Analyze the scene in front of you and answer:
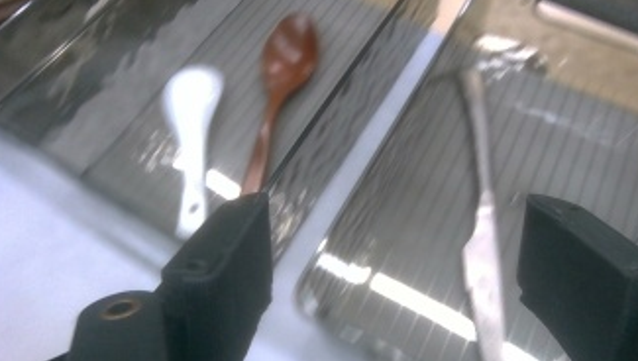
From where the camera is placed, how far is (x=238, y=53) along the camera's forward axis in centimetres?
33.6

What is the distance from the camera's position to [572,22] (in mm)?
280

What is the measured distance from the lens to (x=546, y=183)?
0.268m

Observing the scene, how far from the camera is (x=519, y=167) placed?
0.274 meters

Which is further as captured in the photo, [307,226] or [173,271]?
[307,226]

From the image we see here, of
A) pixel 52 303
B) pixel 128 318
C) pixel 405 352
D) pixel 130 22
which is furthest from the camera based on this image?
pixel 130 22

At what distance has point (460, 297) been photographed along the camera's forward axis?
242 mm

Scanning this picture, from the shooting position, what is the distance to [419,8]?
11.14 inches

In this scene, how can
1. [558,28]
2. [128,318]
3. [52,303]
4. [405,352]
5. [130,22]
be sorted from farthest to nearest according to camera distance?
[130,22], [558,28], [52,303], [405,352], [128,318]

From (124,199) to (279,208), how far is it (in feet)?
0.418

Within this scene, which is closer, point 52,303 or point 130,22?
point 52,303

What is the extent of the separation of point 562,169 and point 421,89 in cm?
12.6

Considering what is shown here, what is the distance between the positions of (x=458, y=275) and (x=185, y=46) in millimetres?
255

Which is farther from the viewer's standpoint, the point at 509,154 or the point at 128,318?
the point at 509,154

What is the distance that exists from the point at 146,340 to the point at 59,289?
0.829ft

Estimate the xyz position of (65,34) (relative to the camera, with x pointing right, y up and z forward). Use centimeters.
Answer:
(-16.3, 9.5, 29.4)

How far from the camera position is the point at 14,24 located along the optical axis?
267mm

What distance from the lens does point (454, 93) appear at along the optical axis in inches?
11.86

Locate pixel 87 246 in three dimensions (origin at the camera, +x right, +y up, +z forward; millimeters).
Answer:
(-145, -42, 281)

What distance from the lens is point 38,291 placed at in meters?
0.271

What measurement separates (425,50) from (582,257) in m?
0.276

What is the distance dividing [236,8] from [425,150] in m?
0.196

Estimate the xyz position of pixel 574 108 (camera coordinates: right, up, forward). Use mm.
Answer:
(183, 52, 292)
